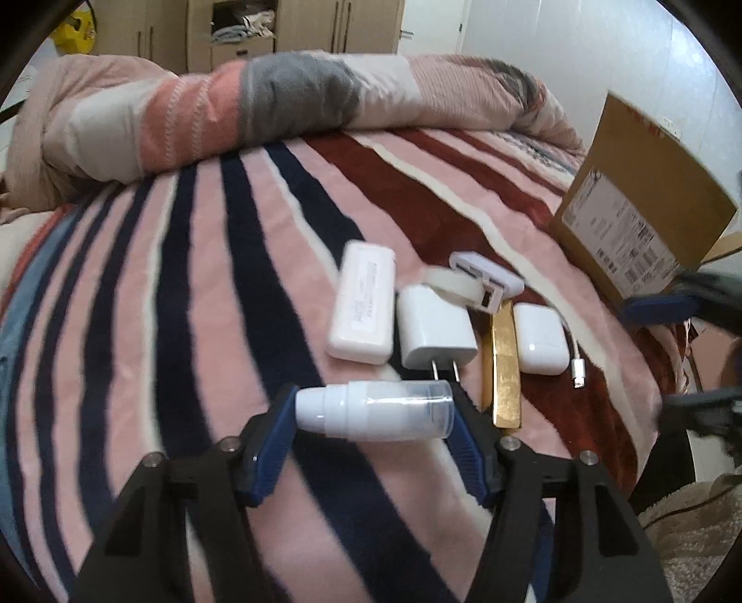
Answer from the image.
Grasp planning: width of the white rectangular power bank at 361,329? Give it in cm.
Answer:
About 3.4 centimeters, judging by the image.
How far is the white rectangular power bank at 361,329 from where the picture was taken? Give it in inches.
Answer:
Approximately 6.0 inches.
